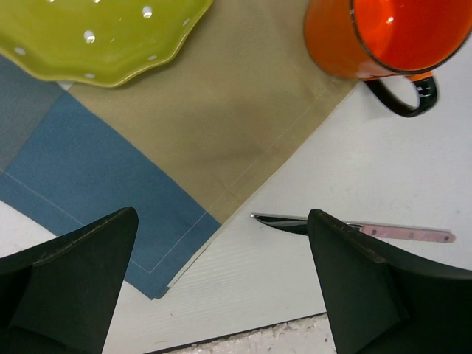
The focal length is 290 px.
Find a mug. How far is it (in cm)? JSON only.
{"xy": [386, 51], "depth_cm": 24.5}
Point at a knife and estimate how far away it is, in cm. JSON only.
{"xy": [290, 224], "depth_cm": 29.0}
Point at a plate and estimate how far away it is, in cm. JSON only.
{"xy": [94, 42], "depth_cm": 21.6}
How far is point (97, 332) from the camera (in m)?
0.107
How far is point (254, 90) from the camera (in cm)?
24.7
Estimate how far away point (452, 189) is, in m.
0.309
